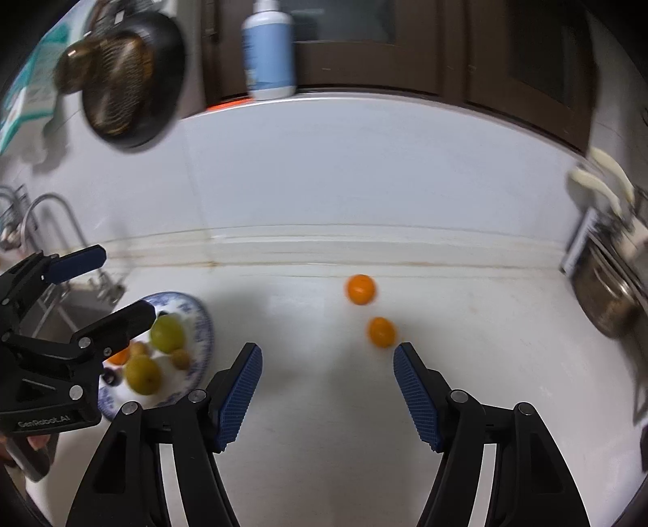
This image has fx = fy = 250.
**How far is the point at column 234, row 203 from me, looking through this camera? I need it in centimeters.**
Around 34 cm.

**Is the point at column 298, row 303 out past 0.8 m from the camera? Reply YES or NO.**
NO.

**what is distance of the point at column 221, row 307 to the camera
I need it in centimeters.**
Around 33 cm.

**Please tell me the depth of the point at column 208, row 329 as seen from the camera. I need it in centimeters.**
Around 28 cm.

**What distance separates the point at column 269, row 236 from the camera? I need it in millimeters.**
Around 379 mm.

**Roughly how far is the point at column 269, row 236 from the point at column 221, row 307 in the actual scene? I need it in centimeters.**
Around 13 cm.

